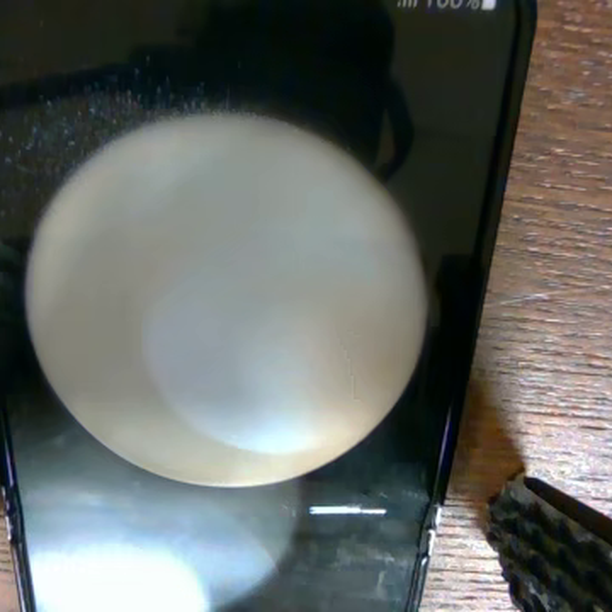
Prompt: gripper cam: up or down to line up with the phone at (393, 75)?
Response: up

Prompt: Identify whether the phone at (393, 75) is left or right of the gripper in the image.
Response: right

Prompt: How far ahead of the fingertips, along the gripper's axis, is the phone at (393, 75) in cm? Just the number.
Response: 0.7

